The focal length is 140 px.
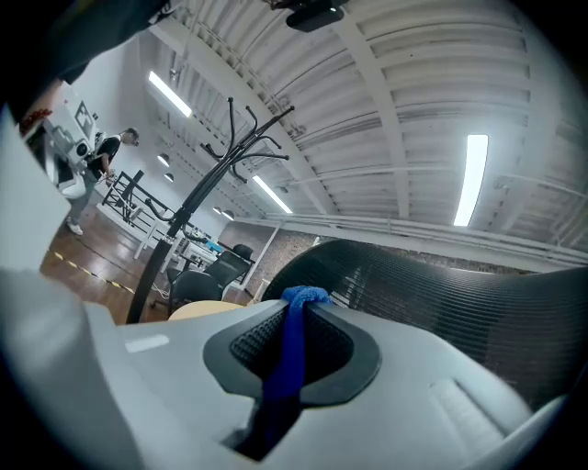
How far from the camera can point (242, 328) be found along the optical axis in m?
0.061

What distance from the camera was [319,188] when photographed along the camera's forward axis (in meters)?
2.691

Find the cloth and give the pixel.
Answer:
[292,350]

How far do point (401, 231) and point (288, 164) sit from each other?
2229 mm

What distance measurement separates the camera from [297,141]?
2054 millimetres

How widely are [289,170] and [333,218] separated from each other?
136.0 centimetres

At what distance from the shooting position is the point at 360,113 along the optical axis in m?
1.233

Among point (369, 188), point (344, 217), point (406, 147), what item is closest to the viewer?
point (406, 147)

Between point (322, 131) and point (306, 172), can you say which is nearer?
point (322, 131)

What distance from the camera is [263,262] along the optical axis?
4265 millimetres

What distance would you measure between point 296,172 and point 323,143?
640mm

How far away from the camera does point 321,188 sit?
8.936 ft

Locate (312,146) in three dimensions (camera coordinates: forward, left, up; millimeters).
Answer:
(2010, -276, 1381)

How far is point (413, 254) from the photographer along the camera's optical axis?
1.976 m

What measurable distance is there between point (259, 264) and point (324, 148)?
3701 millimetres

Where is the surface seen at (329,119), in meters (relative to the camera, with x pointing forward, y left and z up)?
(1.496, -0.442, 1.476)

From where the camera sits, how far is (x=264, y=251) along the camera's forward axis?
435.0 cm
